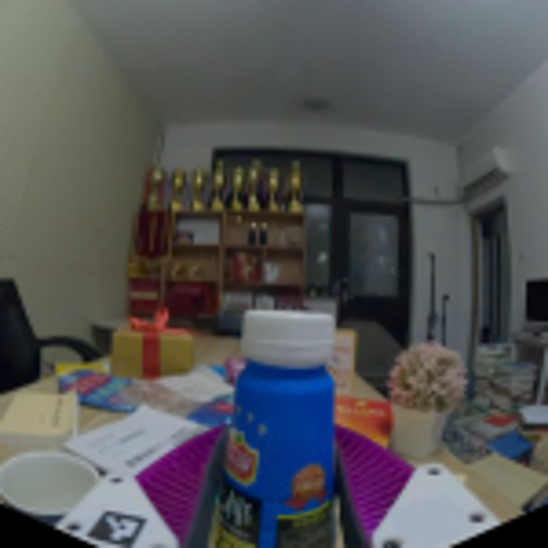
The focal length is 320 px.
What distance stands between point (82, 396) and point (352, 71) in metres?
3.17

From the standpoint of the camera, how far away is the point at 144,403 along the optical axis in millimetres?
516

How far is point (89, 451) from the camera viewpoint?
0.31 meters

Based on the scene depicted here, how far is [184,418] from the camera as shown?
0.48 meters

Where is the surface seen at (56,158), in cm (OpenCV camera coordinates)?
(-155.6, -87.0, 178.4)

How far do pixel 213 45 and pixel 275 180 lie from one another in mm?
1608

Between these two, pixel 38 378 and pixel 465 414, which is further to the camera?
pixel 465 414

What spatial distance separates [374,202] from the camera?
3.66 metres

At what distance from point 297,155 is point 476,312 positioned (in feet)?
9.64

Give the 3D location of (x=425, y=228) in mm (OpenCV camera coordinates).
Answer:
(1850, -590, 3583)

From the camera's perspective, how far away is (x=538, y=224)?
206.0 cm

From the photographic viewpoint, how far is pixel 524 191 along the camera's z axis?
2256 millimetres

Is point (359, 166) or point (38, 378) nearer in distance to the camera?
point (38, 378)

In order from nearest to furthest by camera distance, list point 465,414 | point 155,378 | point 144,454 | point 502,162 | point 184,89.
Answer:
point 144,454
point 155,378
point 465,414
point 502,162
point 184,89

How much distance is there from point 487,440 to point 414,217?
2.88m

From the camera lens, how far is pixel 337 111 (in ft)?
10.84

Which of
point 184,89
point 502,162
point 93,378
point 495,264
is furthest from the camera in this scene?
point 495,264

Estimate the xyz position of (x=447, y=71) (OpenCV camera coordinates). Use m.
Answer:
(1.605, -1.958, 2.178)

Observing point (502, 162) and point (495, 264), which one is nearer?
point (502, 162)

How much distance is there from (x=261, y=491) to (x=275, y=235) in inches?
130.20

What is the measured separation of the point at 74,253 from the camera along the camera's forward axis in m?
2.19

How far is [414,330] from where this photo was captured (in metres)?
3.49

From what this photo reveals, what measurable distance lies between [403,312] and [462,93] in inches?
104.25
